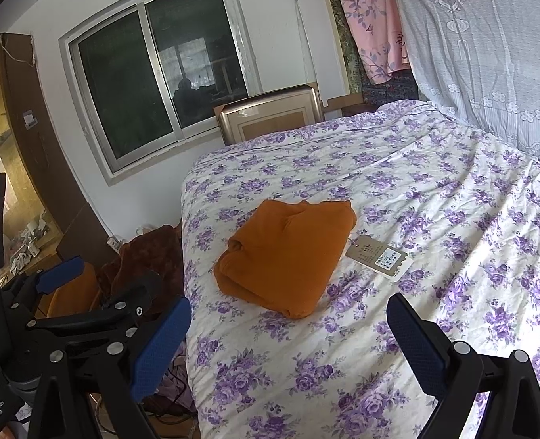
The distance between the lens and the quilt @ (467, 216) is 31.8 cm.
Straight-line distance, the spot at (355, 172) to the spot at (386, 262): 26.6 cm.
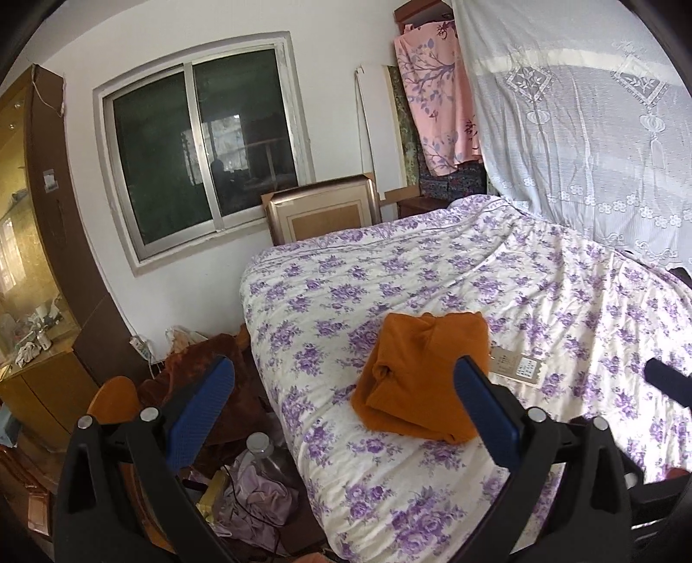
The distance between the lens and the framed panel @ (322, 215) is 146.0 cm.
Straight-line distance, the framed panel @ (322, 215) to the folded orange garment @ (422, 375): 128.4 cm.
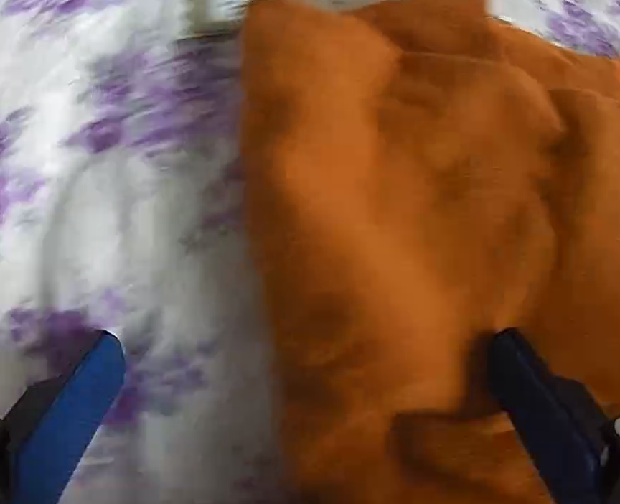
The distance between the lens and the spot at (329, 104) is 11.5 cm.
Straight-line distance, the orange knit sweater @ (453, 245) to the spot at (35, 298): 11.8 cm.
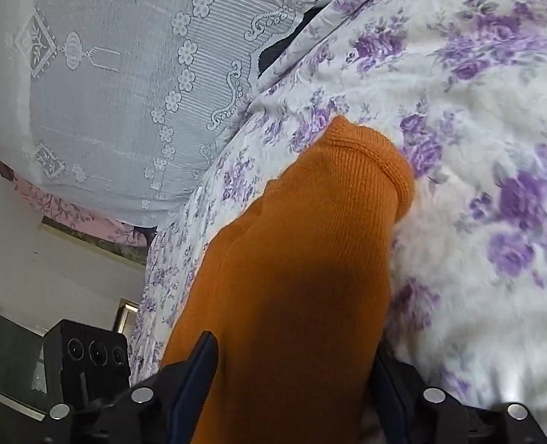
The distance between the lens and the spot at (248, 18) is 40.0 cm.
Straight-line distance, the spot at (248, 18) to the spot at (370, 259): 46.2 cm.
